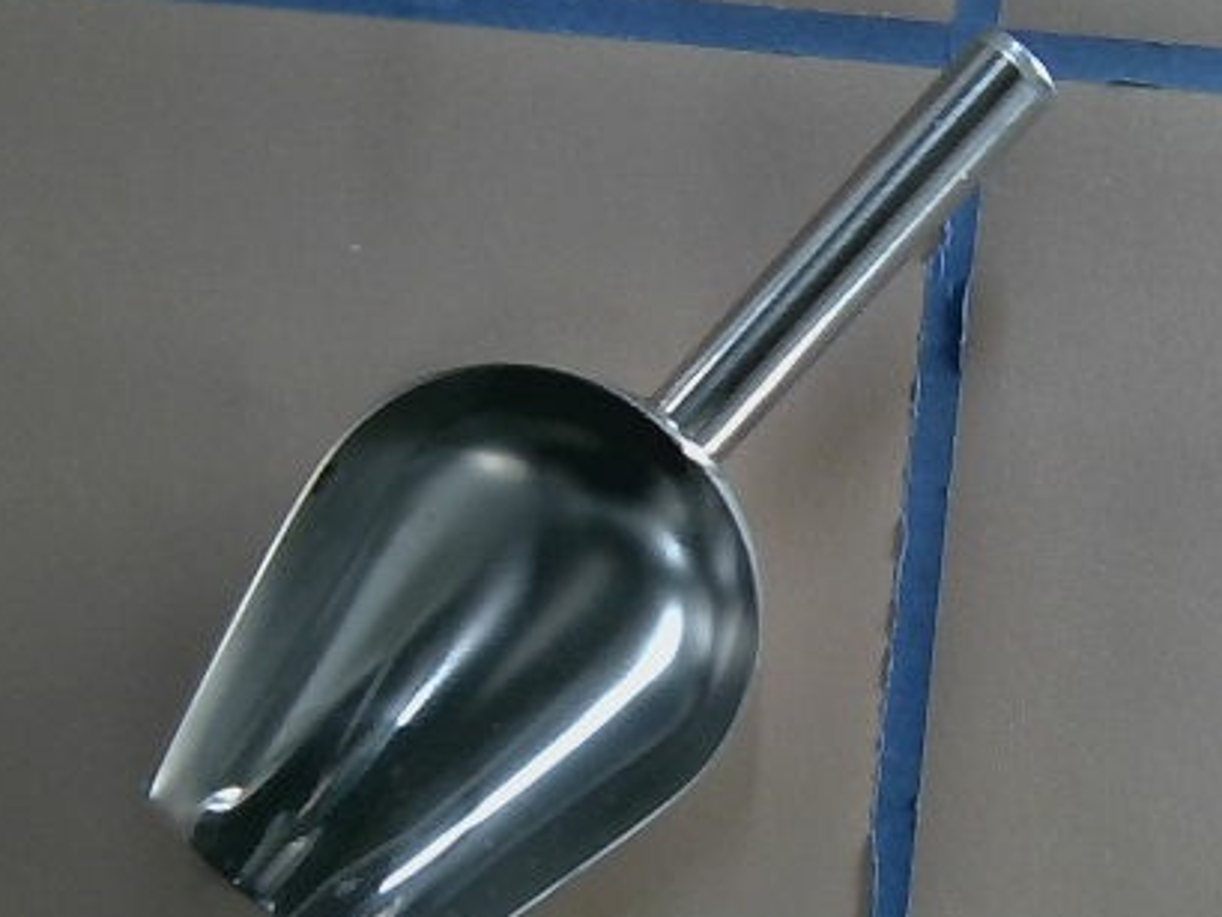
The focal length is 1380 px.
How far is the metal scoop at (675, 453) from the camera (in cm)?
28.3
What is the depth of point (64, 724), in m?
0.314
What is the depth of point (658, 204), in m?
0.308
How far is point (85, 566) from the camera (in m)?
0.312
